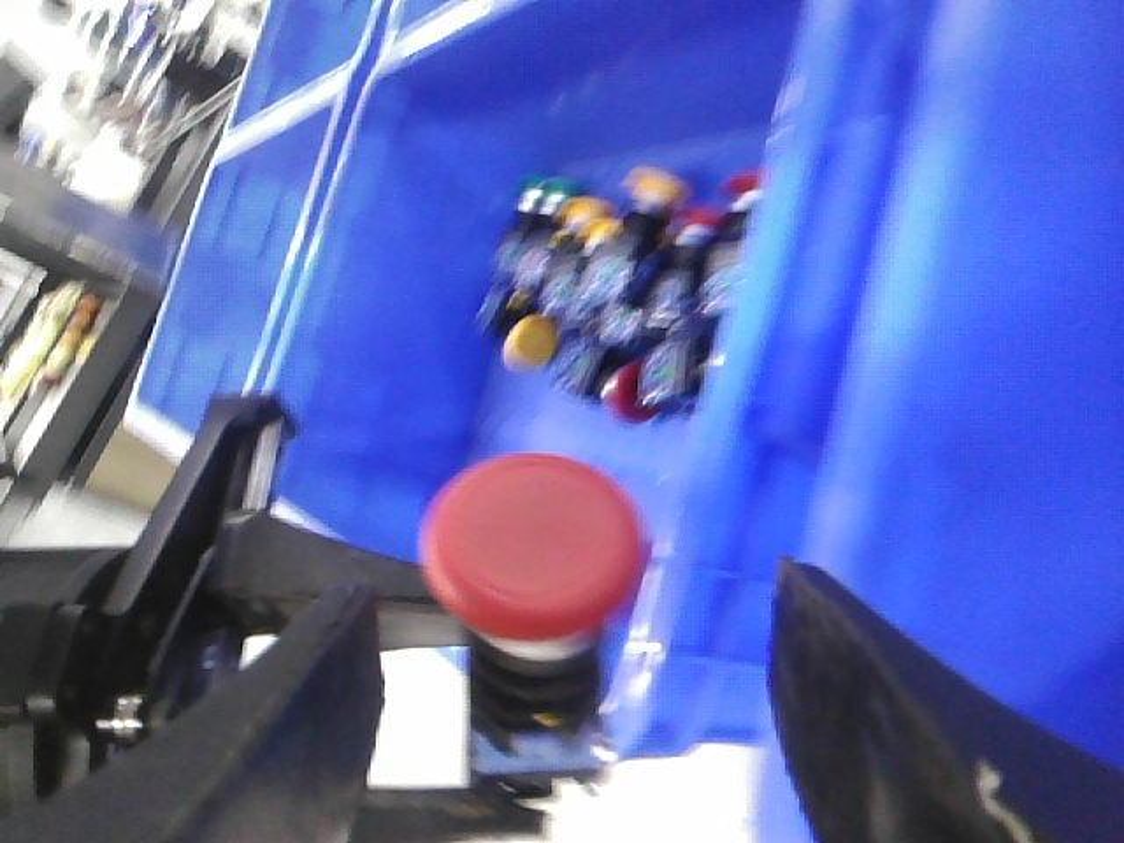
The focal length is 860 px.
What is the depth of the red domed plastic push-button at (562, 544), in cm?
14.7
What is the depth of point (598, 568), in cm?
14.6
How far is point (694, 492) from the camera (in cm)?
25.5
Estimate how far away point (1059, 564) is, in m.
0.255
